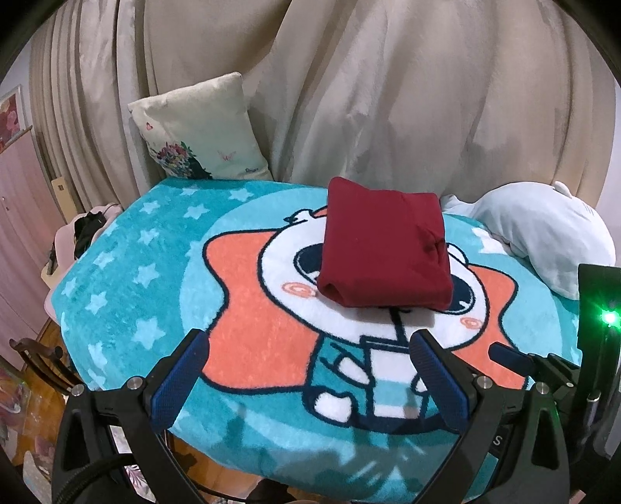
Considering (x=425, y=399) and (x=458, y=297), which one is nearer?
(x=425, y=399)

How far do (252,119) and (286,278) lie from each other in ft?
1.303

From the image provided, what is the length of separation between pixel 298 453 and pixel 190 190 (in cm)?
57.3

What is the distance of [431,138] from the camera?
15.64 inches

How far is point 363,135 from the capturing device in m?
0.442

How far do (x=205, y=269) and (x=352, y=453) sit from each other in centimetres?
31.7

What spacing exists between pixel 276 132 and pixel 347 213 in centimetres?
28.9

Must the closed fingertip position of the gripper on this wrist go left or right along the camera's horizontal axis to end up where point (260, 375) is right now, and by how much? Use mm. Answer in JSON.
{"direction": "left", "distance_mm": 53}

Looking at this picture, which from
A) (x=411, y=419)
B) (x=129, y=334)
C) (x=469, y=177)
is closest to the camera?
(x=411, y=419)

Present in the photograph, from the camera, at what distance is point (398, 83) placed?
1.113 feet

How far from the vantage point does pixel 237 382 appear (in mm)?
227

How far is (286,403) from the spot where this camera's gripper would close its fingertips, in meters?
0.142

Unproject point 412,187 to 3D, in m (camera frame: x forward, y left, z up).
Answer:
(0.498, -0.238, 0.170)

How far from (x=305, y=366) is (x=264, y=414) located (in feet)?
0.231

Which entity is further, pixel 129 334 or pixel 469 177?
pixel 469 177

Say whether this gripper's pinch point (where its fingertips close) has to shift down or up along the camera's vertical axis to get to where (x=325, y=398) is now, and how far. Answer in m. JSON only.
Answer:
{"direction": "down", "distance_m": 0.110}

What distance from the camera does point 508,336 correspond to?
25.1 centimetres

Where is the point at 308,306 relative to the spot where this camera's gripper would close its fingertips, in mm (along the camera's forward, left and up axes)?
(171, 1, -24)

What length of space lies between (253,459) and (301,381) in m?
0.102

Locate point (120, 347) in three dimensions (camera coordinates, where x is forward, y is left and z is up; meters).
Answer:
(0.238, 0.263, -0.121)

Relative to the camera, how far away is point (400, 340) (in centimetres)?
26.6

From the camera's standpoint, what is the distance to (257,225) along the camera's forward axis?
0.419 m

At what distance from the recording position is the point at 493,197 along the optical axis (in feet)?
1.295

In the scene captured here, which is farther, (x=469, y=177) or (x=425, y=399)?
(x=469, y=177)

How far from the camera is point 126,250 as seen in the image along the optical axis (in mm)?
374

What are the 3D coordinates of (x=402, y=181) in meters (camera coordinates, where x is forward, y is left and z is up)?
(0.497, -0.213, 0.181)

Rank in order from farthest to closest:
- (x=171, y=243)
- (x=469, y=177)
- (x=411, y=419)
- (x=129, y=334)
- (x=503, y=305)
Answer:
(x=469, y=177) → (x=171, y=243) → (x=503, y=305) → (x=129, y=334) → (x=411, y=419)
